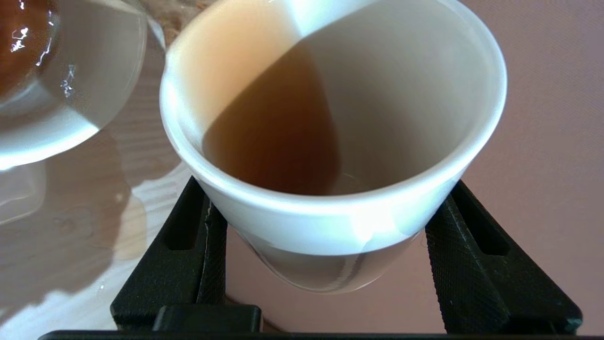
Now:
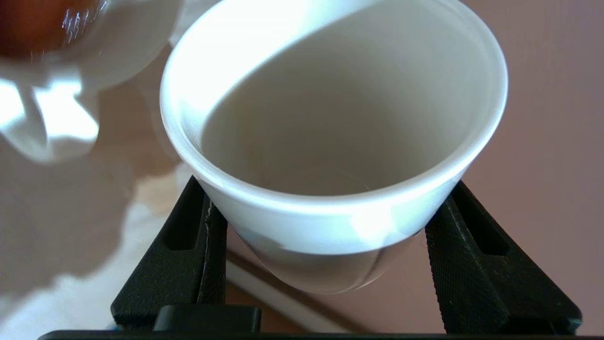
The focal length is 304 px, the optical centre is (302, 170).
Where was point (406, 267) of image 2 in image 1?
[383, 310]
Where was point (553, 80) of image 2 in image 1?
[523, 135]
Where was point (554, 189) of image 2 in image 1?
[526, 240]
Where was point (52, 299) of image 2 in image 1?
out of view
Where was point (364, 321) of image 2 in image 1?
out of view
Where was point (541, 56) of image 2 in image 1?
[512, 112]
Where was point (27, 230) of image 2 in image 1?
out of view
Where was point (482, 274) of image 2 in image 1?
on the gripper
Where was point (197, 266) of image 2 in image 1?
on the gripper
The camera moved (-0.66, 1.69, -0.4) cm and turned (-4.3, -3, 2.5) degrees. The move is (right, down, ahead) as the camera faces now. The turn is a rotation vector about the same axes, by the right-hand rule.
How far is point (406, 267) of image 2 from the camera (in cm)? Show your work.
Match in image 1: (383, 310)
Lens distortion: small
Without the rotation = (383, 310) rotated by (4.3, 3, -2.5) degrees = (403, 281)
Parallax in y = 281 - 267 = 14 px
Pixels from centre = 281 - 170 = 111 px
Depth = (focal length * move down - pixels from centre * move ahead) / parallax = (304 * 1.69 - 111 * (-0.4)) / 14 = (513.76 - (-44.4)) / 14 = 558.16 / 14 = 39.9 cm
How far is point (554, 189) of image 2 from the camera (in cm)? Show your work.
Match in image 1: (526, 240)
Lens distortion: small
Without the rotation = (526, 240) rotated by (4.3, 3, -2.5) degrees = (551, 208)
Parallax in y = 208 - 189 = 19 px
Pixels from centre = 208 - 170 = 38 px
Depth = (focal length * move down - pixels from centre * move ahead) / parallax = (304 * 1.69 - 38 * (-0.4)) / 19 = (513.76 - (-15.2)) / 19 = 528.96 / 19 = 27.8 cm
